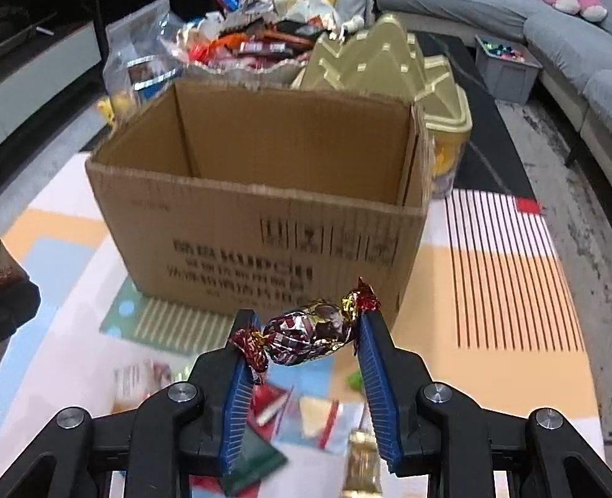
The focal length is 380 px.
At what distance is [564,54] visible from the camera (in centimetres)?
104.4

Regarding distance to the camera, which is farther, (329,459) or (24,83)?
(24,83)

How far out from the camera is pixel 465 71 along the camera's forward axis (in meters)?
0.719

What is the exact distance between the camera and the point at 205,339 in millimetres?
322

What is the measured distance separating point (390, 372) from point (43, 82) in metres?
1.671

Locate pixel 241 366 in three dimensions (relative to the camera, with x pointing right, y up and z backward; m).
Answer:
(-0.016, -0.029, -0.090)

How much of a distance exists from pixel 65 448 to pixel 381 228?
7.29 inches

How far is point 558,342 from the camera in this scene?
0.998 feet

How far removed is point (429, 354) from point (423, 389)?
0.834 feet

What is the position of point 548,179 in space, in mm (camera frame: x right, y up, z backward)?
(827, 220, -1103)

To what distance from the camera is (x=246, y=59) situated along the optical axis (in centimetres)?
48.7

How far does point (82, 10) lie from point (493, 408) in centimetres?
205.6

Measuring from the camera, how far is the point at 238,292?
294 mm

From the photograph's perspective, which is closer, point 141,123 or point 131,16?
point 141,123

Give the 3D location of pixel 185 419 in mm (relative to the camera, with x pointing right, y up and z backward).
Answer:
(-24, -35, -70)

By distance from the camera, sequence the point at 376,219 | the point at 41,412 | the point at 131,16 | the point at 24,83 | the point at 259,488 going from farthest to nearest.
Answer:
the point at 24,83, the point at 131,16, the point at 41,412, the point at 259,488, the point at 376,219

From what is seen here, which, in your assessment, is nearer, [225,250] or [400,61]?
[225,250]

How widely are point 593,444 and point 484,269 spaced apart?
0.216m

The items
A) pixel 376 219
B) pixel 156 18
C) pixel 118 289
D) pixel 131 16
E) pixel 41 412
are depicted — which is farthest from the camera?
pixel 156 18

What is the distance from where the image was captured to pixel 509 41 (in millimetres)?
1490

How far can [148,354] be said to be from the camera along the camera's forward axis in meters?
0.309

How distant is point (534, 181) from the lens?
109.5cm

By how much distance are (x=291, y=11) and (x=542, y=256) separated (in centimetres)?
72.9
